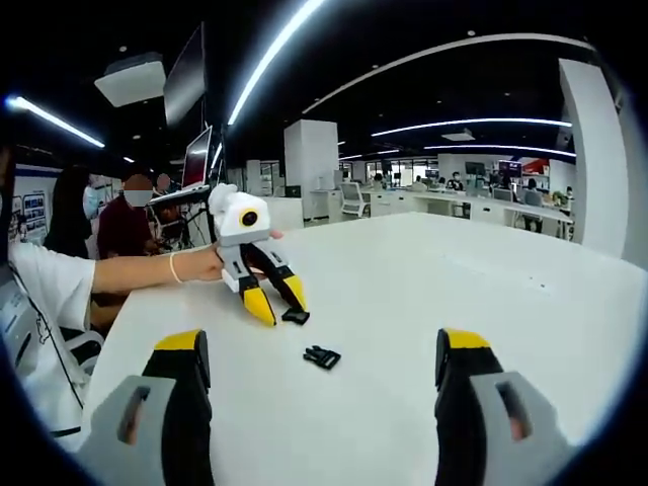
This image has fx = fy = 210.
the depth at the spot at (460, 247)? 0.44 m.
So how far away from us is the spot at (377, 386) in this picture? 0.14 m.
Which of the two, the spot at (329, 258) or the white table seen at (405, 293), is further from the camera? The spot at (329, 258).
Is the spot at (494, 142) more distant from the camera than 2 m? Yes.
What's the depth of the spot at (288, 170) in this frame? 5.30 m.
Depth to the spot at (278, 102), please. 3.66 m.
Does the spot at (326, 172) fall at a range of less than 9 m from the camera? Yes.
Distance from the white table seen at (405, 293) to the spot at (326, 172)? 4.95 m.
